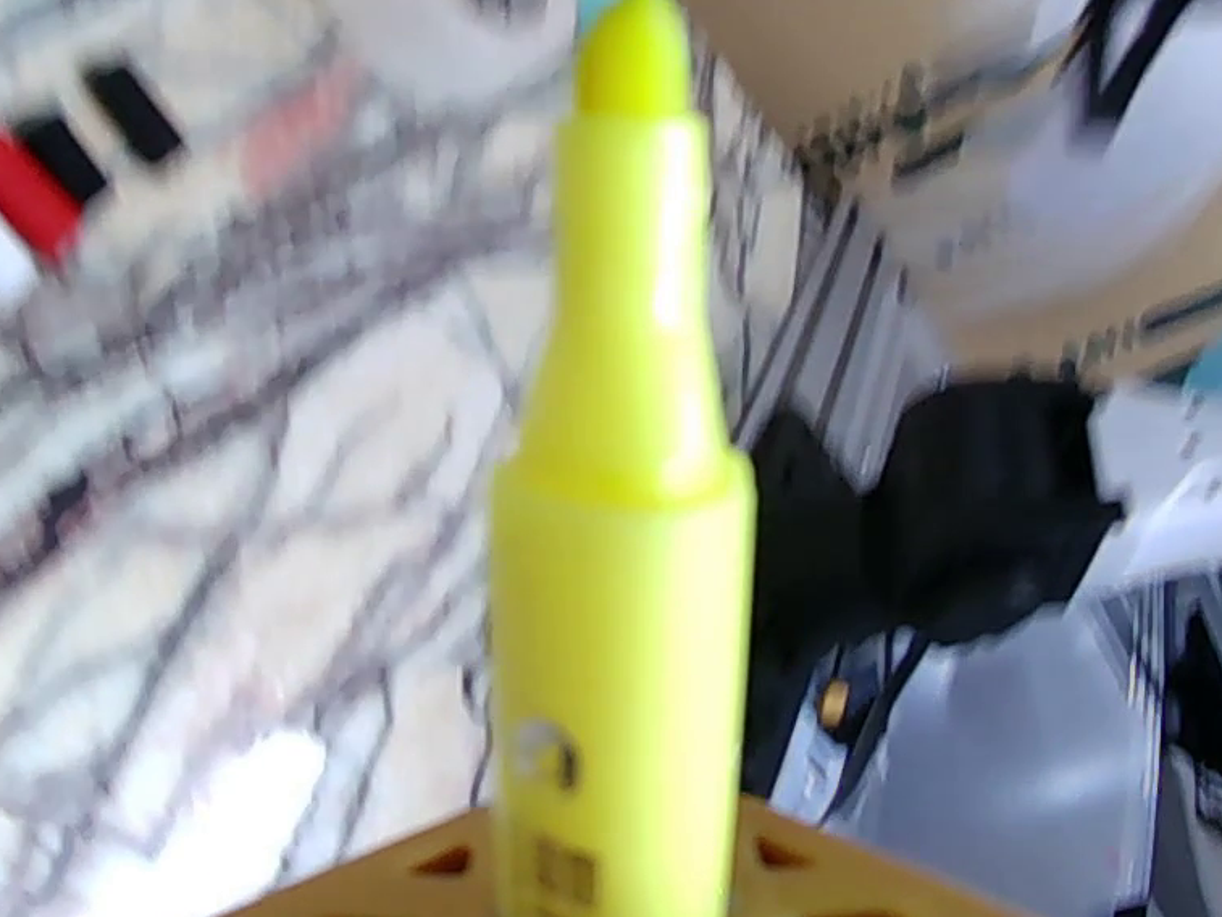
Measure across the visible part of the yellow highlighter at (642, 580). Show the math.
Physical span ≈ 1.3 cm
Opposite edges: (492, 576), (750, 584)
Span in the image = √((750 − 492)² + (584 − 576)²) = 258 px
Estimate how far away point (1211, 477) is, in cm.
32.3
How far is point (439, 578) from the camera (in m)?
0.315
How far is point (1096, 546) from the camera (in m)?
0.324
